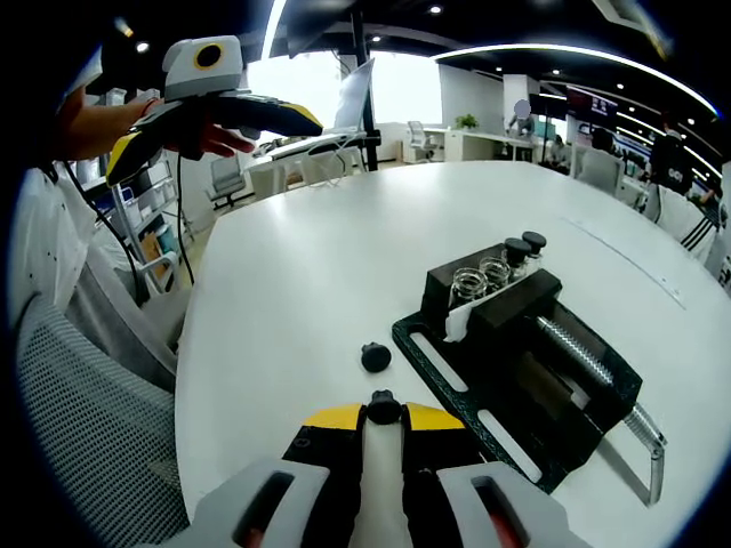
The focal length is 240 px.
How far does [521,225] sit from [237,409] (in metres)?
0.391

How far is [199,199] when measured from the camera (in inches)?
103.85

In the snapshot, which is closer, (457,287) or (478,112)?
(457,287)

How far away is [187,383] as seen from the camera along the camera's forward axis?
0.140 metres

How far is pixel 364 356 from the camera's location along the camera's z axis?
144 millimetres

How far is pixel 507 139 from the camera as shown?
2.678 metres

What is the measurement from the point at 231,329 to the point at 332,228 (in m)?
0.193

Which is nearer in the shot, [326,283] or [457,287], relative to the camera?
[457,287]

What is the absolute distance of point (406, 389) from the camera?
0.450ft

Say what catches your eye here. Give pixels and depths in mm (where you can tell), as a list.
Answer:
- dark rubber stopper (382,409): 117 mm
- mesh chair (91,422)

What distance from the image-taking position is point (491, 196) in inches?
15.76

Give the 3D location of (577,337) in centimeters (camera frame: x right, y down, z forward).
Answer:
(12.0, 2.8, 10.7)

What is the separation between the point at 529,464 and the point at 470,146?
4.043 metres

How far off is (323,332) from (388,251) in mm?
123

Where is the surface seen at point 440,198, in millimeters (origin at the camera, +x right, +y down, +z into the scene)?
(111, -164, 397)

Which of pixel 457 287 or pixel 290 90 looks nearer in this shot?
pixel 457 287

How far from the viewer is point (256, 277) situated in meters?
0.244

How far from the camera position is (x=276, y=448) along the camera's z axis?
10.9 cm
